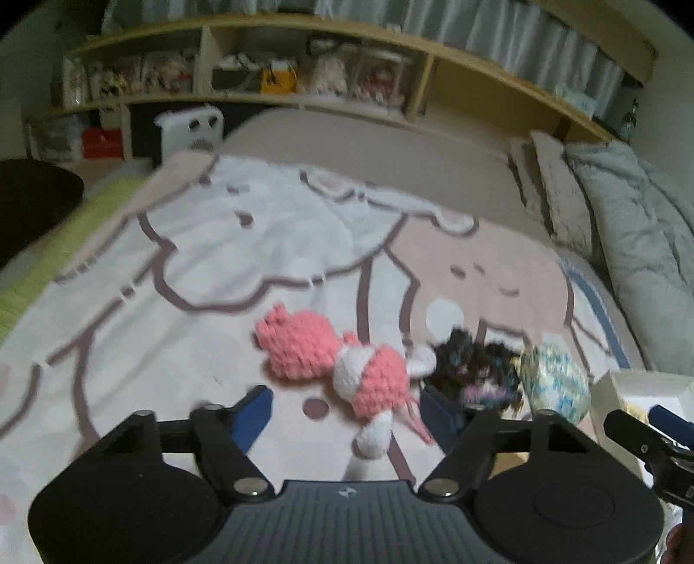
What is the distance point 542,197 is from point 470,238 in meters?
0.441

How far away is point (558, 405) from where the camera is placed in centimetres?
26.4

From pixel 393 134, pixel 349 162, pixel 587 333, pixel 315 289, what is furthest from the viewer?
pixel 393 134

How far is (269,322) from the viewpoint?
10.02 inches

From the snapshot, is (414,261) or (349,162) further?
(349,162)

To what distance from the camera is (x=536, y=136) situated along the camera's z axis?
0.715 metres

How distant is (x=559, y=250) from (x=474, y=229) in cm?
30.5

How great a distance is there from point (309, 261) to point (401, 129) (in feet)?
2.367

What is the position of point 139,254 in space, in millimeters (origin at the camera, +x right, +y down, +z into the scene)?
(-215, -64, 281)

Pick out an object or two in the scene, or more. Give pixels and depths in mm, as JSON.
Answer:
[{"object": "cartoon blanket", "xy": [195, 260], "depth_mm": 298}, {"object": "pale blue-patterned drawstring pouch", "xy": [553, 382], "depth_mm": 277}, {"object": "dark fuzzy pouch", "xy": [473, 369], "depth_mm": 240}, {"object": "wooden shelf", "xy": [304, 65], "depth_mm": 801}]

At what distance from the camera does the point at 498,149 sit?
37.37 inches

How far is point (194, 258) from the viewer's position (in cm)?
30.0

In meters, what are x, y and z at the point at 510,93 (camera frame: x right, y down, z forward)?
(0.625, -0.850, 0.896)

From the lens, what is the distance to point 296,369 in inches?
8.95

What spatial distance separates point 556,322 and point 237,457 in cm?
43.9

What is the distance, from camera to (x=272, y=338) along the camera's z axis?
23.1 centimetres

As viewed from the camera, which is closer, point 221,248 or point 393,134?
point 221,248

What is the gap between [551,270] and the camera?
0.453m
